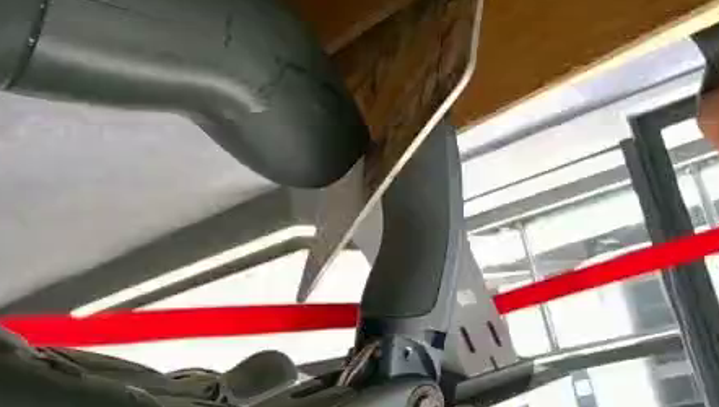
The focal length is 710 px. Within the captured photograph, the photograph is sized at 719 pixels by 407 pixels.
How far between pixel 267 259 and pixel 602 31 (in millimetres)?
3280

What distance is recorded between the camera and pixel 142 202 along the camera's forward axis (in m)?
3.397

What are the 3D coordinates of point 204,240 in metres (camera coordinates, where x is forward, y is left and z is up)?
(3.648, 0.800, -0.187)

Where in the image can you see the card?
[410,88]

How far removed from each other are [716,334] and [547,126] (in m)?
1.173

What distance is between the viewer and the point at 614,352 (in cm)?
332.7

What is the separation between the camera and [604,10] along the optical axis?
12.1 cm

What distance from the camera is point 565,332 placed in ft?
11.277

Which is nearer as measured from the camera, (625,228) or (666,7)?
(666,7)

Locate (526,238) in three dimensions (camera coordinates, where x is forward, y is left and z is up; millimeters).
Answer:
(3450, -818, -170)

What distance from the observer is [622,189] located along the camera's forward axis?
10.817 ft

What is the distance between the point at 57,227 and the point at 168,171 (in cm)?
72.8

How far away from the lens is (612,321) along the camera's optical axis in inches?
131.96

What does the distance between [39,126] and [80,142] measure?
215 millimetres

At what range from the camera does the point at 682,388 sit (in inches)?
127.60

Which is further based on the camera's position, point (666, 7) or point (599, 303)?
point (599, 303)

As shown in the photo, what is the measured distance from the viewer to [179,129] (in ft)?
8.975
